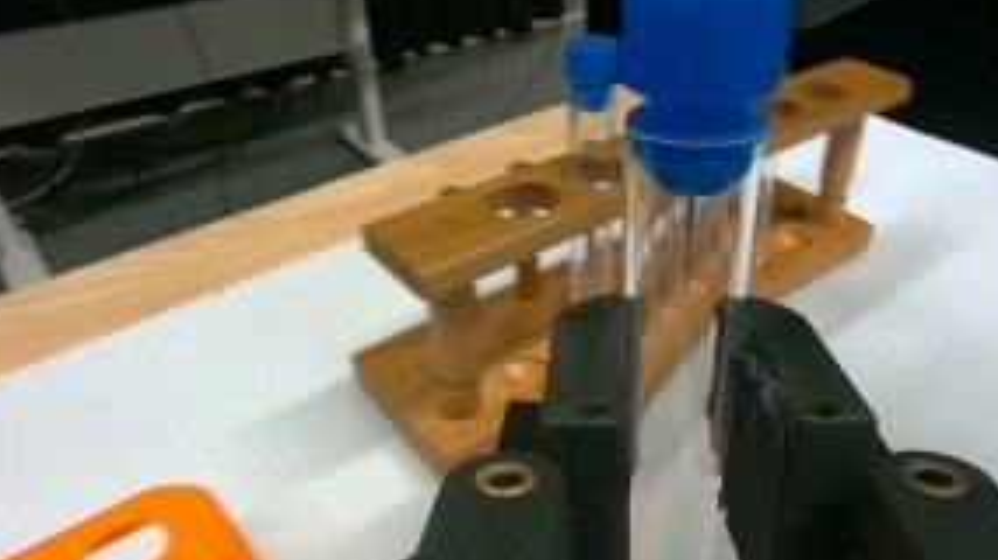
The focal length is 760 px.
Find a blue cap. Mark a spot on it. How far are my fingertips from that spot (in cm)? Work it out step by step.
Where the fingertips would meet: pixel (667, 387), depth ≈ 11.4 cm
Blue cap: pixel (709, 8), depth ≈ 5.6 cm
Forward = object depth - fingertip depth = 5.6 - 11.4 = -5.8 cm
Right of the fingertips ≈ -0.2 cm
Down from the fingertips ≈ -3.2 cm
Distance = √(forward² + right² + down²) = √((-5.8)² + (-0.2)² + (-3.2)²) = 6.6 cm
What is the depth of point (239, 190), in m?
1.678
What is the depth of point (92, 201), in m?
1.616
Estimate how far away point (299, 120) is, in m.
1.961
